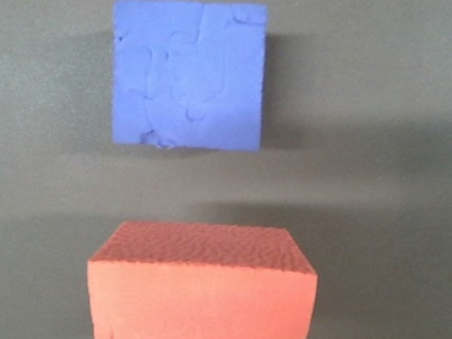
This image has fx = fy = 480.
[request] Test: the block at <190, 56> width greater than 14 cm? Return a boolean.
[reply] False
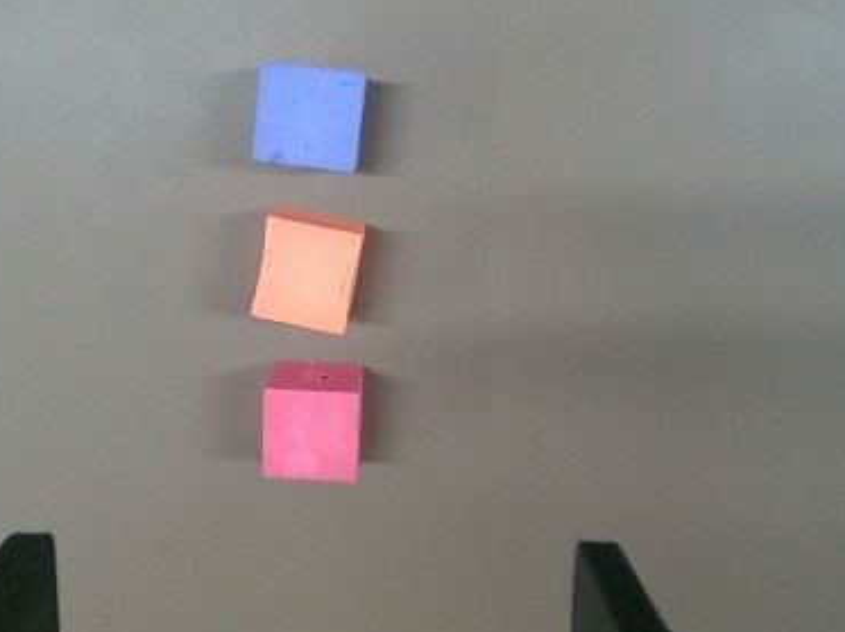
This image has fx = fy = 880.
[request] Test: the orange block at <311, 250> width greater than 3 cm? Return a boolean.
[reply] True
